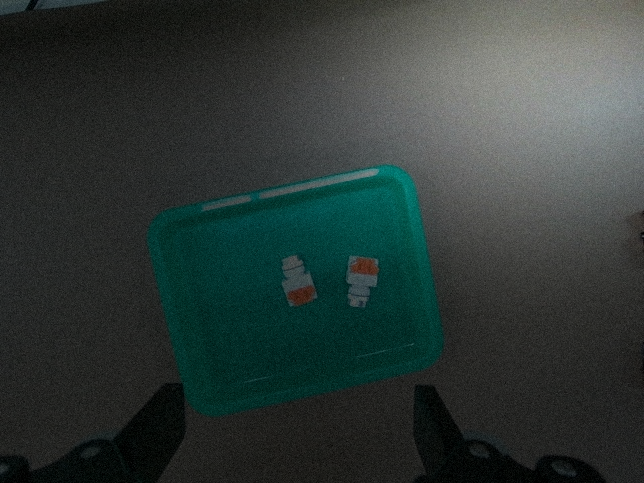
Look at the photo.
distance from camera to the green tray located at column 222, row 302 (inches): 19.8
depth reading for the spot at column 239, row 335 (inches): 20.0
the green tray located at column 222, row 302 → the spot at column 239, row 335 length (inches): 1.9
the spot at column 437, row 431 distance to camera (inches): 4.6
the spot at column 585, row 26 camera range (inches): 20.1
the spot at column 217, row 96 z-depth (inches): 19.2
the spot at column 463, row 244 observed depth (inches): 20.4
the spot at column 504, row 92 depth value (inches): 20.0
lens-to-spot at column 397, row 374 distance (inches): 19.4
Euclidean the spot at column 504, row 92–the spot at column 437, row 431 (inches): 20.1
